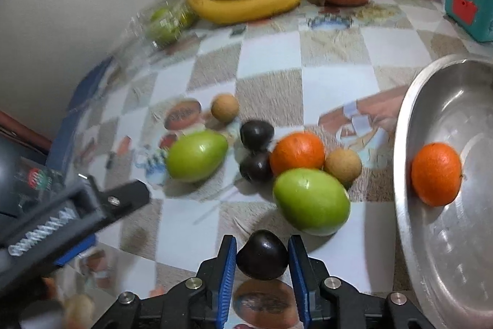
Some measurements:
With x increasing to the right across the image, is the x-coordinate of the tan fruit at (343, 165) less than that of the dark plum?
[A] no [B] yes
A
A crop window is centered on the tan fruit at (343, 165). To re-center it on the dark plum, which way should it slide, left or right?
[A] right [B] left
B
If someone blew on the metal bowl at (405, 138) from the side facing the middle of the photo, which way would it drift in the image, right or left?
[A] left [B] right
B
